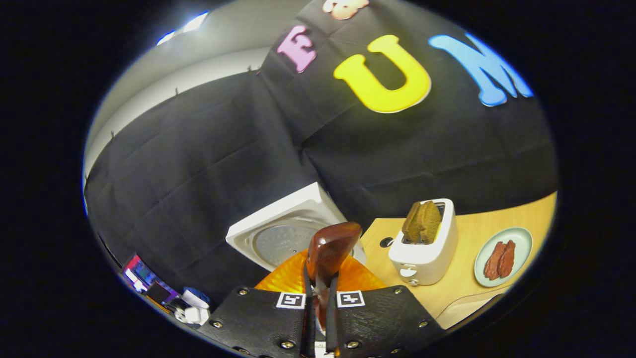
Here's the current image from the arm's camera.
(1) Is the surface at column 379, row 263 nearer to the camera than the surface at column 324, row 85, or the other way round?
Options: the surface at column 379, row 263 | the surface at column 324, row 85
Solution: the surface at column 379, row 263
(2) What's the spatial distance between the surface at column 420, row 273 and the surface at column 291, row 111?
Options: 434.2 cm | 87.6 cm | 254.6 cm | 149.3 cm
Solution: 87.6 cm
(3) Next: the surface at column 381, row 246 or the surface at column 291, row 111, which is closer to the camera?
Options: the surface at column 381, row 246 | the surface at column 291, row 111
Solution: the surface at column 381, row 246
